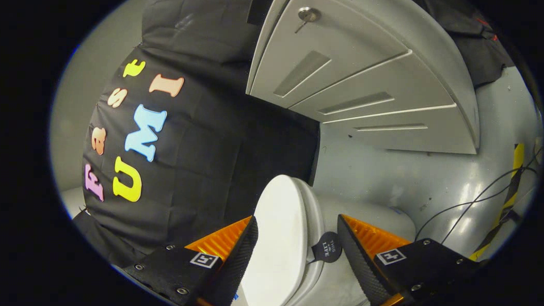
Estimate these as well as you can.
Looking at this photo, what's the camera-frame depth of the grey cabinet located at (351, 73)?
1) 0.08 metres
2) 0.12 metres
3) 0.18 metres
3)
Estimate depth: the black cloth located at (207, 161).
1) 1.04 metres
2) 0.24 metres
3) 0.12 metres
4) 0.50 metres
1)
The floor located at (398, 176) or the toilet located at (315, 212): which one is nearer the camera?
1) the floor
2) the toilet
2)
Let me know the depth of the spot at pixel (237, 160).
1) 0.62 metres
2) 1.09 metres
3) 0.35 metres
2)
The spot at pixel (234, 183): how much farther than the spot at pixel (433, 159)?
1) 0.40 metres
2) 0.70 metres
2)
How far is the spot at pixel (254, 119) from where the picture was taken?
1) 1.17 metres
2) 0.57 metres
1)
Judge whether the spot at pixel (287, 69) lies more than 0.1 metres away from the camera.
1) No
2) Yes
2)
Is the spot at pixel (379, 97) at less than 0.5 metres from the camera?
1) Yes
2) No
1)
